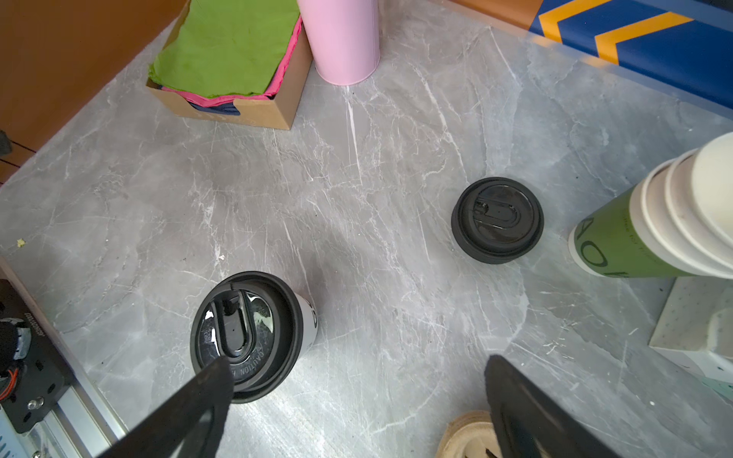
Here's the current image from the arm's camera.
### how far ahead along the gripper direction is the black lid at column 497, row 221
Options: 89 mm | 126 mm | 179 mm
179 mm

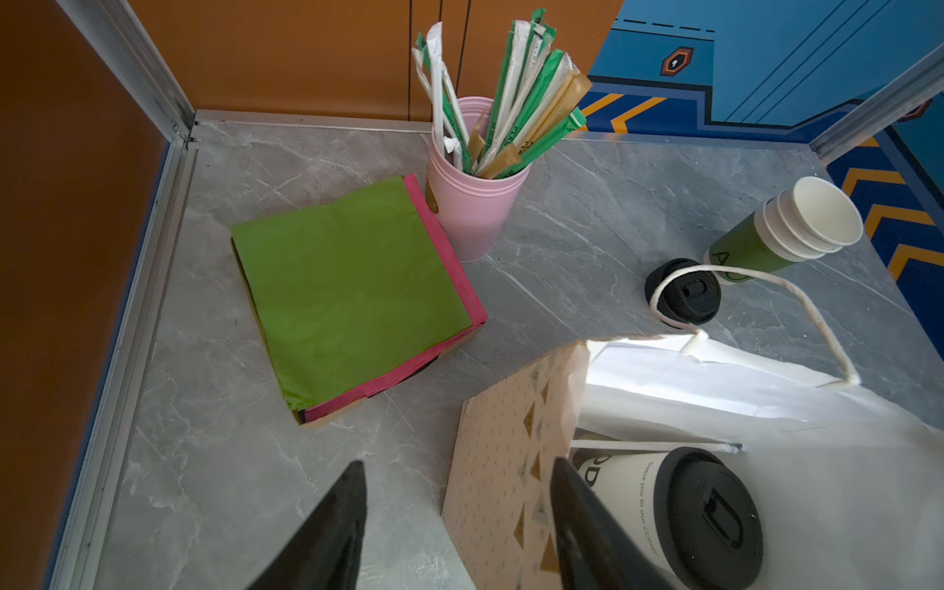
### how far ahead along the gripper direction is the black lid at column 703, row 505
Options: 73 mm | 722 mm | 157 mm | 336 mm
73 mm

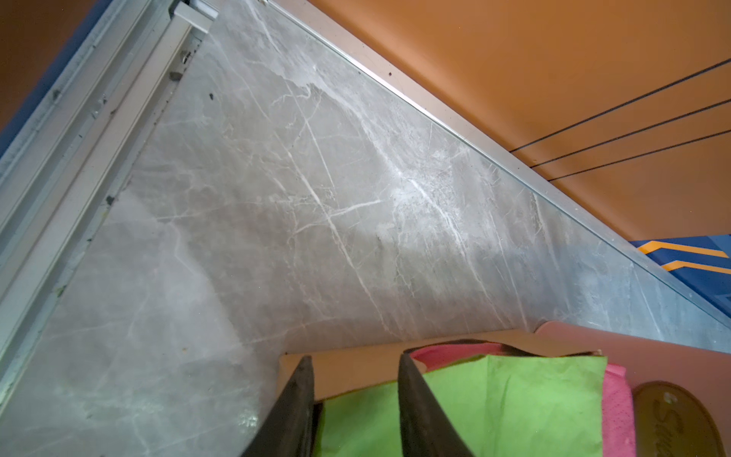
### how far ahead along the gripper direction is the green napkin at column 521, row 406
22 mm

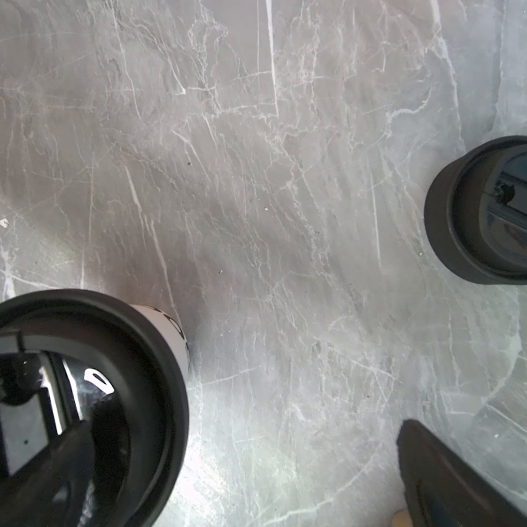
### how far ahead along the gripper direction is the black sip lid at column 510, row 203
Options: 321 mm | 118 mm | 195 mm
118 mm

